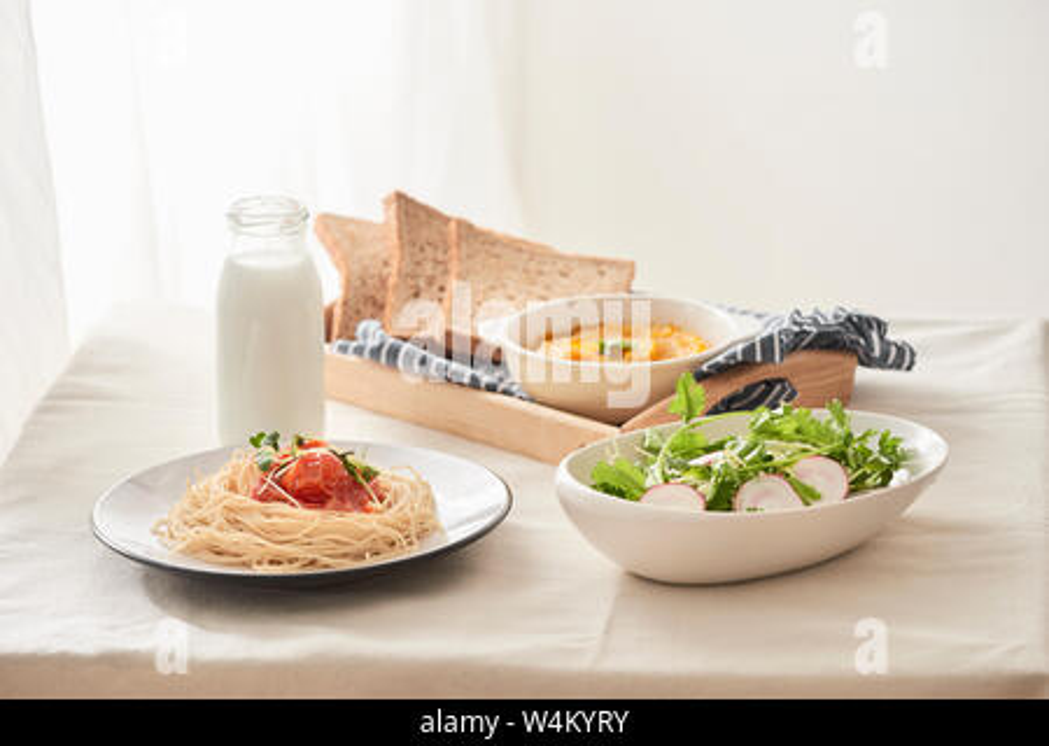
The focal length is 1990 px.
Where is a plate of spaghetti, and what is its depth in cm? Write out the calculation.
Position in the image: (301, 509)
Edges: (92, 518), (511, 500)
Size in the image = √((511 − 92)² + (518 − 500)²) = 419 px
Physical size ≈ 25.4 cm
Depth = focal length × physical size ÷ size in the image = 1990 × 25.4 ÷ 419 = 120.6 cm
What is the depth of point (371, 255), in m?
1.701
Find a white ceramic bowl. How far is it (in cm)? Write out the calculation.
Position in the image: (740, 532)
Edges: (581, 532), (931, 481)
Size in the image = √((931 − 581)² + (532 − 481)²) = 354 px
Physical size ≈ 20.1 cm
Depth = focal length × physical size ÷ size in the image = 1990 × 20.1 ÷ 354 = 113.0 cm
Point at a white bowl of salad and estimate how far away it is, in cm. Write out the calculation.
Position in the image: (744, 488)
Edges: (562, 507), (945, 460)
Size in the image = √((945 − 562)² + (507 − 460)²) = 386 px
Physical size ≈ 22.2 cm
Depth = focal length × physical size ÷ size in the image = 1990 × 22.2 ÷ 386 = 114.5 cm
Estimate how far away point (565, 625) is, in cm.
112.5
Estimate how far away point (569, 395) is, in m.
1.399
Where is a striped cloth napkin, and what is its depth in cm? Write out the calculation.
Position in the image: (742, 353)
Edges: (336, 353), (910, 348)
Size in the image = √((910 − 336)² + (353 − 348)²) = 574 px
Physical size ≈ 42.3 cm
Depth = focal length × physical size ÷ size in the image = 1990 × 42.3 ÷ 574 = 146.6 cm
